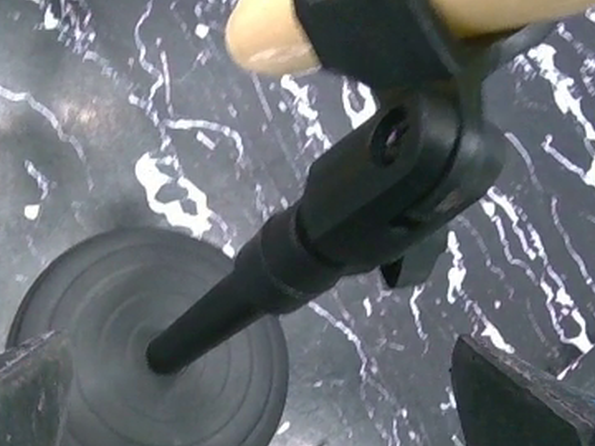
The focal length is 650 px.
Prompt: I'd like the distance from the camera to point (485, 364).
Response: 12.9 cm

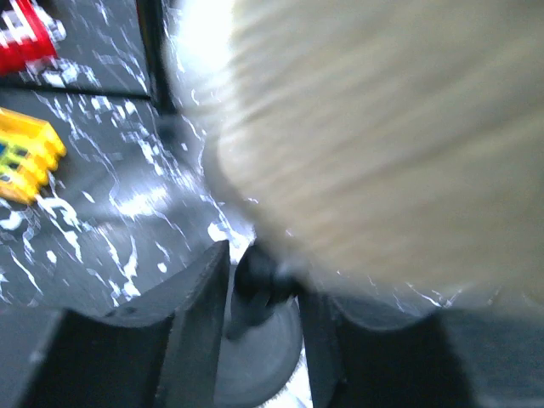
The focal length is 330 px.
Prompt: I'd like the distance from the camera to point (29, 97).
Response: 33.2 cm

